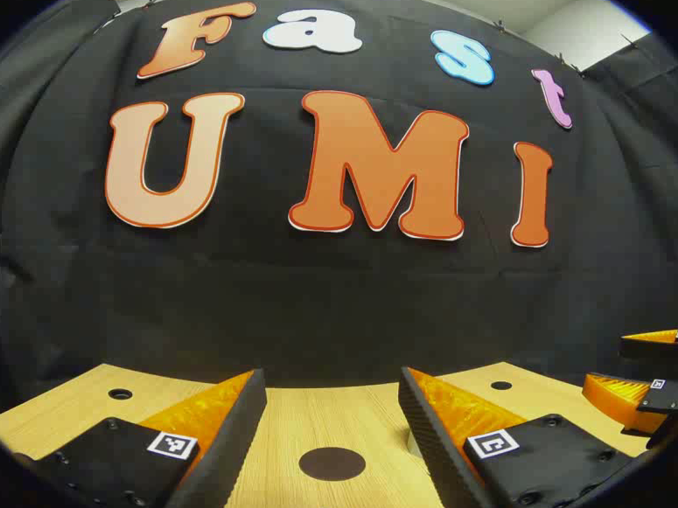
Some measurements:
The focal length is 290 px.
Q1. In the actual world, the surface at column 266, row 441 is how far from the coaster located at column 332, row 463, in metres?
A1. Around 0.097 metres.

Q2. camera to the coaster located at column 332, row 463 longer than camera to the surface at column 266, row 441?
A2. No.

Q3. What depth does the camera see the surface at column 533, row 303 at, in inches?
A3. Around 22.7 inches.

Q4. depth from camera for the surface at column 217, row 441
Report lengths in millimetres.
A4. Around 66 millimetres.

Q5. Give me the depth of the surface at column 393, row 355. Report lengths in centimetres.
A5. Around 51.8 centimetres.

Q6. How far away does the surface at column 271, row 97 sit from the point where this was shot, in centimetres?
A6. Around 46.2 centimetres.

